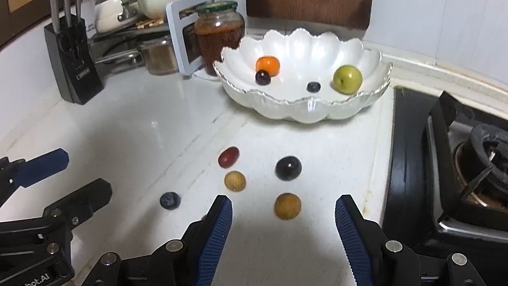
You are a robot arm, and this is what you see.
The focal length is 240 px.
Q1. Pulled directly away from the camera, would the brown fruit at pixel (x=287, y=207) lead the way ahead of the green fruit at pixel (x=347, y=76)?
A1. no

Q2. Which of the green fruit at pixel (x=347, y=76) or the brown fruit at pixel (x=287, y=207) would be the wrong answer to 'which is smaller in real life?'
A2. the green fruit

Q3. Rotate this image 180 degrees: would the green fruit at pixel (x=347, y=76) then appear higher than the brown fruit at pixel (x=287, y=207)?
A3. no

